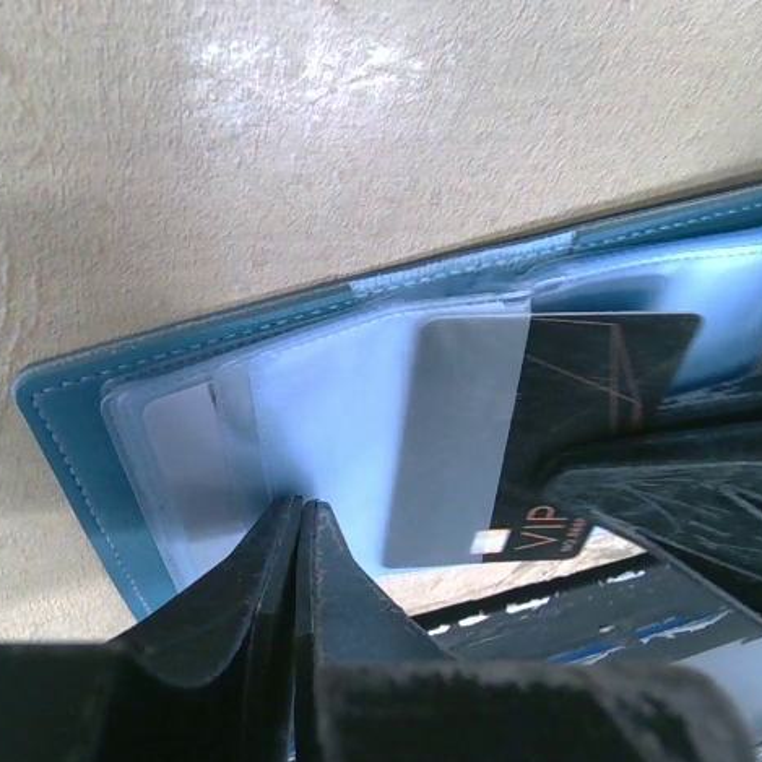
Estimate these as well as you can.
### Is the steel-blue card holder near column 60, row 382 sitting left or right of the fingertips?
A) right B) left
B

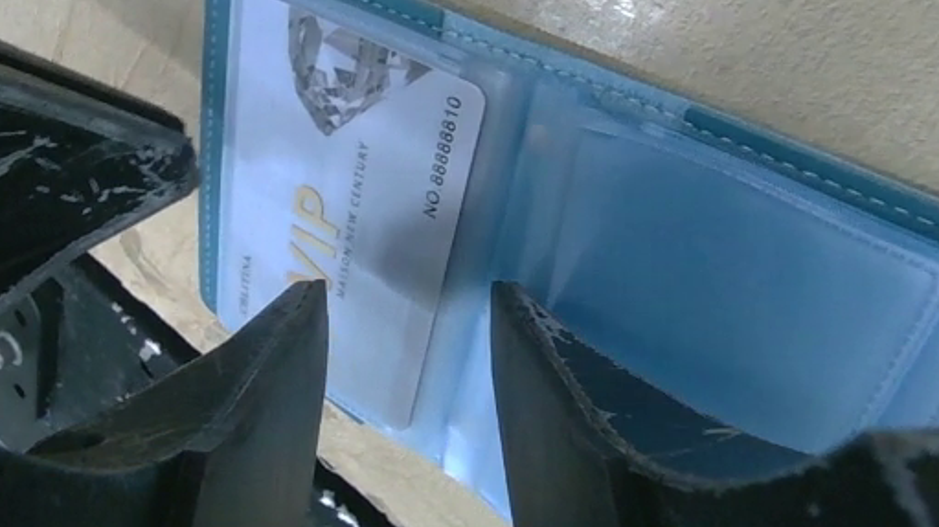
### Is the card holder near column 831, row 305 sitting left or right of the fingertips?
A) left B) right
B

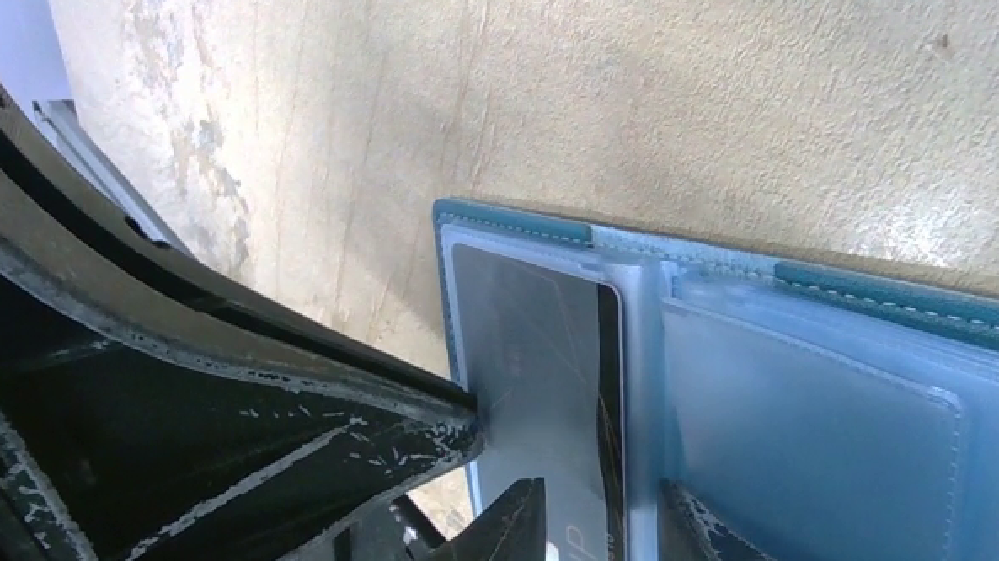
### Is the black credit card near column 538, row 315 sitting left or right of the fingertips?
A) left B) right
A

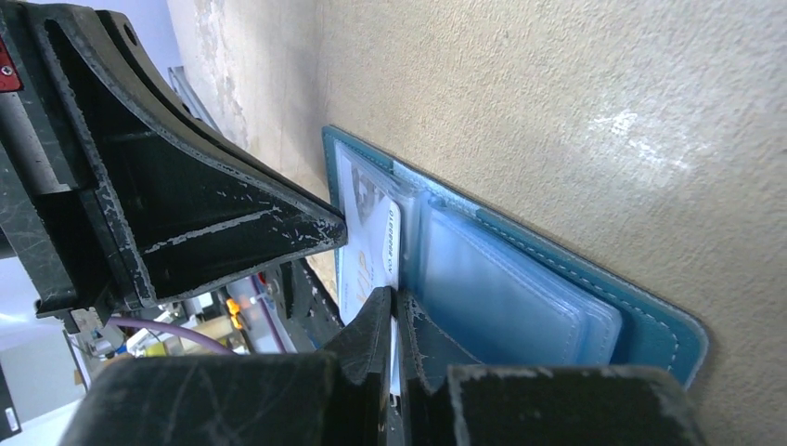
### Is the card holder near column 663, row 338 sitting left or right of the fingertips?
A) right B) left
A

